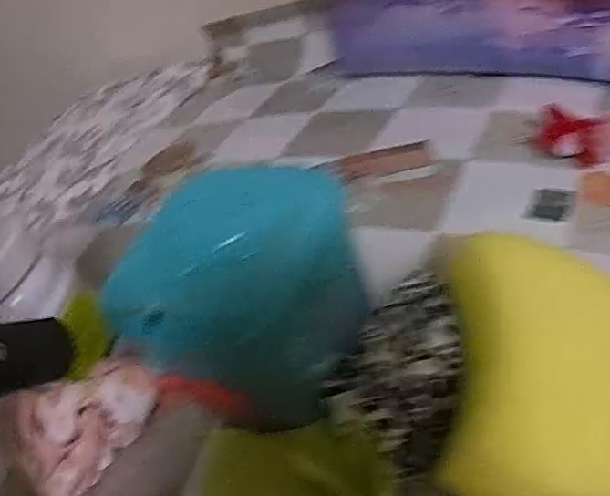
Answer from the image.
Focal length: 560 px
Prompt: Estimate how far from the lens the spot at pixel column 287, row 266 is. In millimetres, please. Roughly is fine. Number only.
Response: 176

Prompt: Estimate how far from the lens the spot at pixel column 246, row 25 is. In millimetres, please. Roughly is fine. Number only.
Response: 536

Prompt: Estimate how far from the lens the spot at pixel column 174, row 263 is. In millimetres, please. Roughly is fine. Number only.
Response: 191

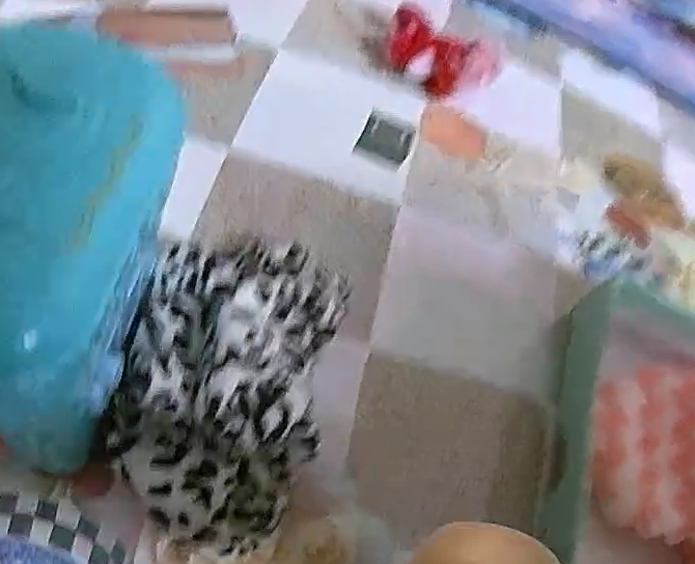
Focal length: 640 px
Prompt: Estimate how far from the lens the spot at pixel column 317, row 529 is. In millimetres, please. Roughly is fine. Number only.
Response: 170

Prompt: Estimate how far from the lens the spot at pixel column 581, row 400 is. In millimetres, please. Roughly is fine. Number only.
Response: 190

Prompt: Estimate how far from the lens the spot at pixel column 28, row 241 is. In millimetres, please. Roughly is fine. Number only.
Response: 98

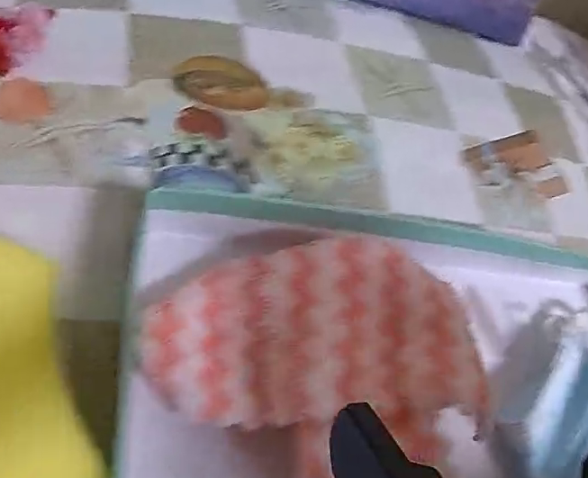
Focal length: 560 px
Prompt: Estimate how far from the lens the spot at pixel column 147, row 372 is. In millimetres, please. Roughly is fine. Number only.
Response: 188

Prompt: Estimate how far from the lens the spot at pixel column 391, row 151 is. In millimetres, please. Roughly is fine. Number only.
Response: 305

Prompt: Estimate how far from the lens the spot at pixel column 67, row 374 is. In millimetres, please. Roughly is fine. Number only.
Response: 189

